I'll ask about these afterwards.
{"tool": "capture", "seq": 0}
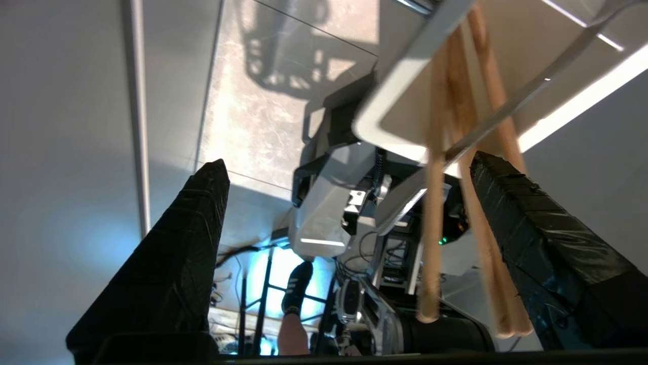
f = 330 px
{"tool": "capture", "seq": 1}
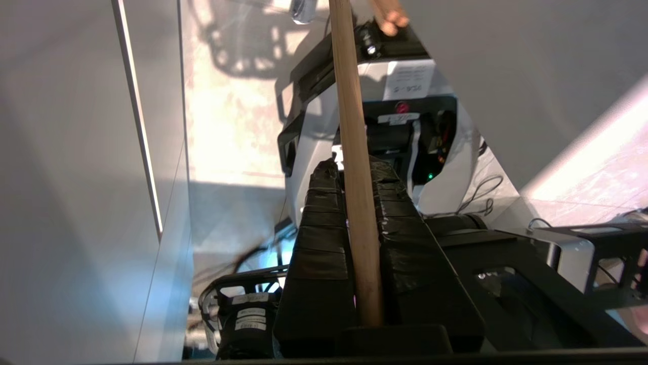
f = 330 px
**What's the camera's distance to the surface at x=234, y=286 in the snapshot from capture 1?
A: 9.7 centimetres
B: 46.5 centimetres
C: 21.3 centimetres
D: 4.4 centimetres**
B: 46.5 centimetres

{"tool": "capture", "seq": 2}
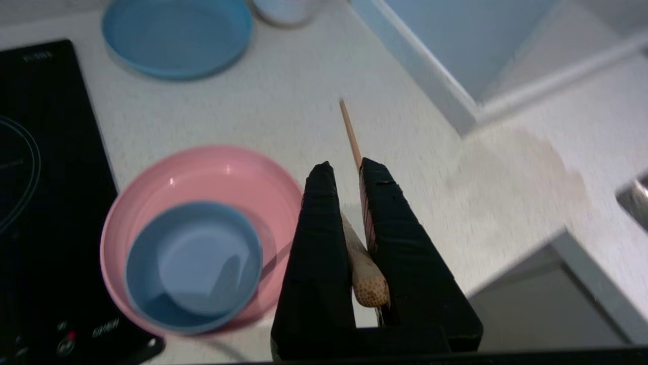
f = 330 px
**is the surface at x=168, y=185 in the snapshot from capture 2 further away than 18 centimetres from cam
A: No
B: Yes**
B: Yes

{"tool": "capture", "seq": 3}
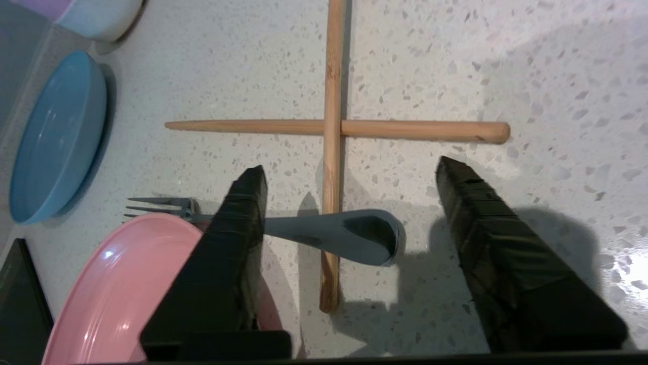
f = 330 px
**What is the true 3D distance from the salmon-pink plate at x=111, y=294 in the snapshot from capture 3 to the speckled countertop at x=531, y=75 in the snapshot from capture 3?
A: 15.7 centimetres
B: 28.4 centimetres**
B: 28.4 centimetres

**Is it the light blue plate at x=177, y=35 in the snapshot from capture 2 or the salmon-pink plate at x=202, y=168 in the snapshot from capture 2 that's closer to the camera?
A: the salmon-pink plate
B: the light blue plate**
A: the salmon-pink plate

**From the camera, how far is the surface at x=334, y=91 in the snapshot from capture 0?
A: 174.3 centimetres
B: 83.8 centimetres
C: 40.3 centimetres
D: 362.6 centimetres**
B: 83.8 centimetres

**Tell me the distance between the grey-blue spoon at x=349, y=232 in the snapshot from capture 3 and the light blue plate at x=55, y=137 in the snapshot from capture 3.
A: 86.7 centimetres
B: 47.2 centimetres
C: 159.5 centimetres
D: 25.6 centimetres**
B: 47.2 centimetres

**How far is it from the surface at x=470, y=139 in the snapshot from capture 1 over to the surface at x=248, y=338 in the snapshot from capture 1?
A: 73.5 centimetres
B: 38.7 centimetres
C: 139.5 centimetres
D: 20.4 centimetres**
A: 73.5 centimetres

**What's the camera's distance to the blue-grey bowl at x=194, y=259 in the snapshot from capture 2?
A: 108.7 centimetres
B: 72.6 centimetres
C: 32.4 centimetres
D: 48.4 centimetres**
C: 32.4 centimetres

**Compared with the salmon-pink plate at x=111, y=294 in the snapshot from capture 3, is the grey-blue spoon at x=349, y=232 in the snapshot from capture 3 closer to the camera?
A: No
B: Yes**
B: Yes

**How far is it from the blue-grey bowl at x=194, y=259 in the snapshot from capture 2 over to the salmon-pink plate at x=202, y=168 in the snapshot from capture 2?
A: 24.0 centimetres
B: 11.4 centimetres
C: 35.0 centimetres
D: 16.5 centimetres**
B: 11.4 centimetres

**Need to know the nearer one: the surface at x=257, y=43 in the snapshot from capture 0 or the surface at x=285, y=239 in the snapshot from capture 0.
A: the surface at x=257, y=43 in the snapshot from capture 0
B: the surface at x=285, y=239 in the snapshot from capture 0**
A: the surface at x=257, y=43 in the snapshot from capture 0

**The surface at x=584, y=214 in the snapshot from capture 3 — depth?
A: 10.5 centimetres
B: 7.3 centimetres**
A: 10.5 centimetres

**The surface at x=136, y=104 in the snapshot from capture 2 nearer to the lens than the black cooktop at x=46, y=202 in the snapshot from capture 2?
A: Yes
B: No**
B: No

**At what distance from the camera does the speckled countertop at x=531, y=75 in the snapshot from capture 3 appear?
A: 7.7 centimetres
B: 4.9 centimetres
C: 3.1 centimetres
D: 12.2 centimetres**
D: 12.2 centimetres

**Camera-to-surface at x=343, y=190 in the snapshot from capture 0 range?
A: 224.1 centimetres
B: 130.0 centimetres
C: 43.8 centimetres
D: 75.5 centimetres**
D: 75.5 centimetres

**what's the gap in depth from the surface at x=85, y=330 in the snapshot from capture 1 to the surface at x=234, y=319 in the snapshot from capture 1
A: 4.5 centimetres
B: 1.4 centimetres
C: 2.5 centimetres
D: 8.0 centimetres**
D: 8.0 centimetres

